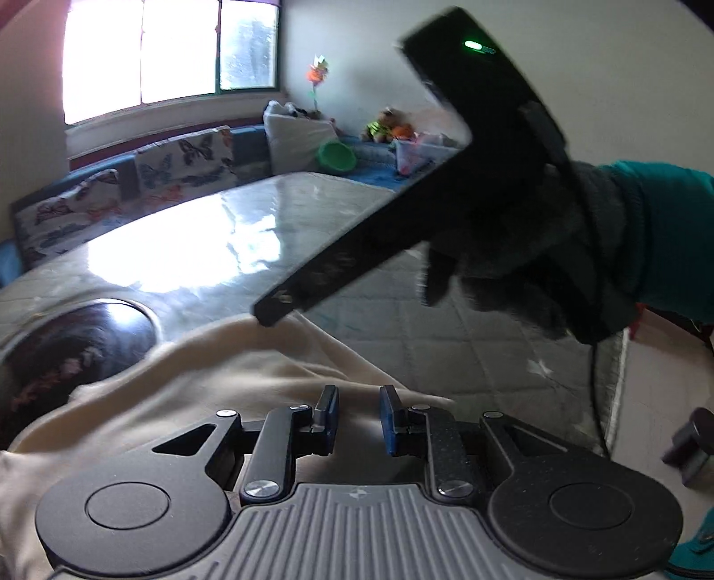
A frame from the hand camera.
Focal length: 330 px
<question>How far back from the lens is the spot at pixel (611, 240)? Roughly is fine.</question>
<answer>Roughly 13 cm from the viewpoint.</answer>
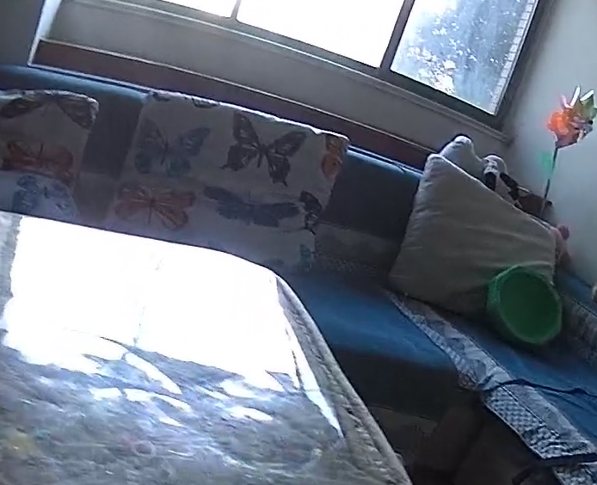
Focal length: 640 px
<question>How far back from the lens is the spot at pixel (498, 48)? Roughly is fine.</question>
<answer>Roughly 297 cm from the viewpoint.</answer>
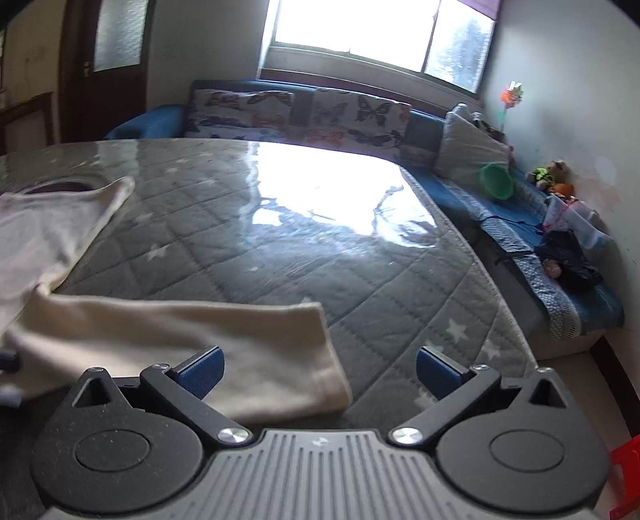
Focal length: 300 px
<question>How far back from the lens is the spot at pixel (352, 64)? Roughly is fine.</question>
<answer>Roughly 201 cm from the viewpoint.</answer>
